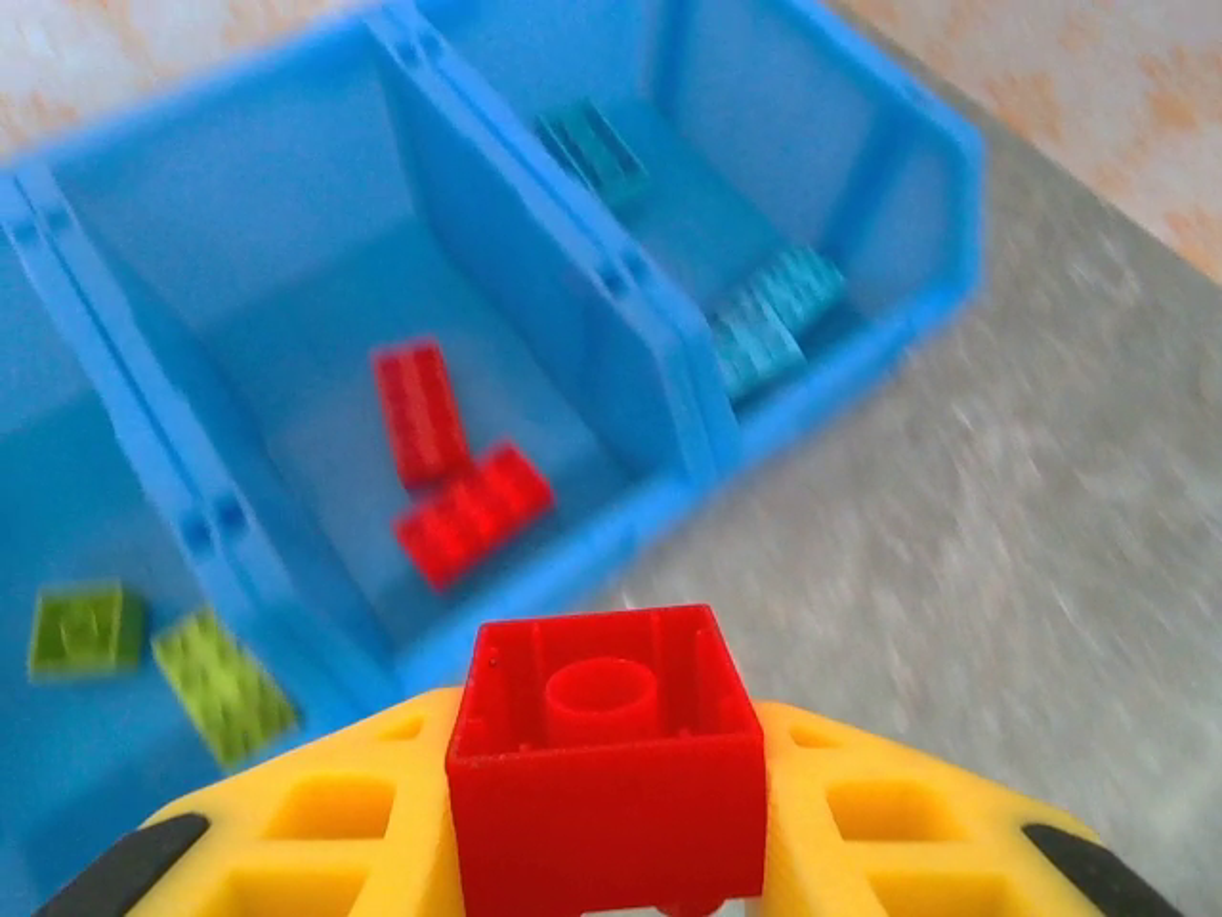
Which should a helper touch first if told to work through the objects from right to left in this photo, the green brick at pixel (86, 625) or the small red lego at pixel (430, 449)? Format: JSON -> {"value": "the small red lego"}
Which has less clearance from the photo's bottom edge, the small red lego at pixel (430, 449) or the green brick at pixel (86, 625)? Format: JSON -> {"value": "the green brick"}
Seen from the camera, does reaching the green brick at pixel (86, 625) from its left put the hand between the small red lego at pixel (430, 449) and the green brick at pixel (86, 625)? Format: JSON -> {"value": "no"}
